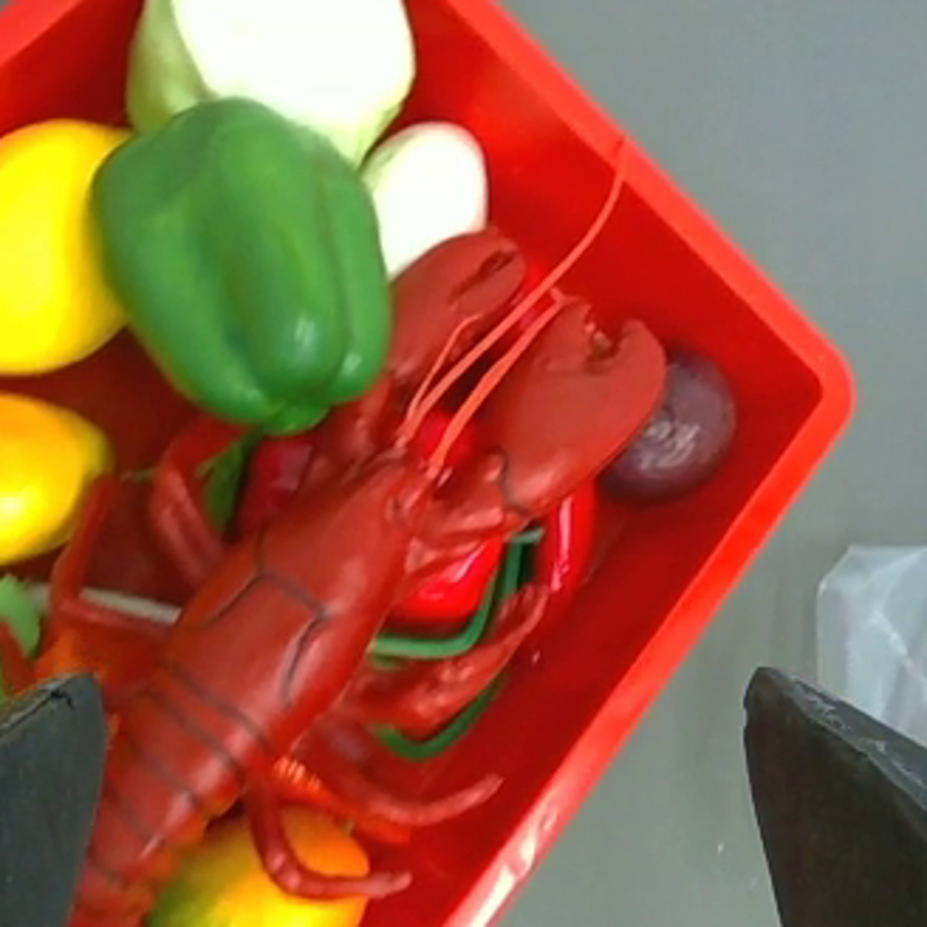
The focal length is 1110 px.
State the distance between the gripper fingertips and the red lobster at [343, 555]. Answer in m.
0.162 metres
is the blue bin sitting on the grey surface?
The bin on the grey surface is red, not blue.
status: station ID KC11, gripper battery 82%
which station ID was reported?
KC11
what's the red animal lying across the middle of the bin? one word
Lobster
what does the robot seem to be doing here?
It looks like it's picking toy food items out of a bin, with the open gripper held above it.
